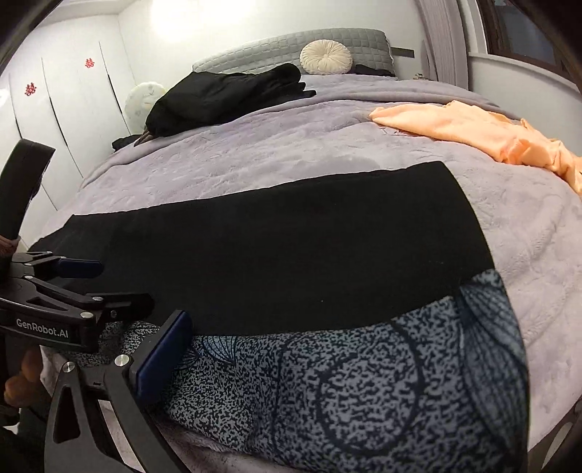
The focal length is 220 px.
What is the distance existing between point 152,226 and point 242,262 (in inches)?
4.20

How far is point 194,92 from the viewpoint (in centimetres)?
44.2

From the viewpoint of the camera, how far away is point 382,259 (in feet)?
0.311

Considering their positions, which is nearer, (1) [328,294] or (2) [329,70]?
(1) [328,294]

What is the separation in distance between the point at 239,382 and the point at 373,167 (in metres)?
0.159

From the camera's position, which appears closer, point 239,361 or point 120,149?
point 239,361

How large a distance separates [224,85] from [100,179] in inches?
18.92

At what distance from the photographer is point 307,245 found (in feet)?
0.380

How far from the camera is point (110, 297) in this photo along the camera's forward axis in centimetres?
10.2

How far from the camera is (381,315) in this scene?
77 mm

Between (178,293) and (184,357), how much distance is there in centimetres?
4.5

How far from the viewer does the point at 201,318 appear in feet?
0.339

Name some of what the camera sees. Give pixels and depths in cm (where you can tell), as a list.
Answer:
- peach garment (473, 131)
- patterned cloth (363, 392)
- grey headboard (291, 47)
- pants (273, 247): 12.2 cm

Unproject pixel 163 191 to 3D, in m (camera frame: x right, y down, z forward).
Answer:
(-0.152, -0.073, 0.245)

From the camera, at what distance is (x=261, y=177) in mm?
202

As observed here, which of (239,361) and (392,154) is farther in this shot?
(392,154)

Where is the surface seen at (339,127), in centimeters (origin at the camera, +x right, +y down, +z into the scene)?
(8.1, -18.2, 29.2)

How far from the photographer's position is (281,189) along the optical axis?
148 mm
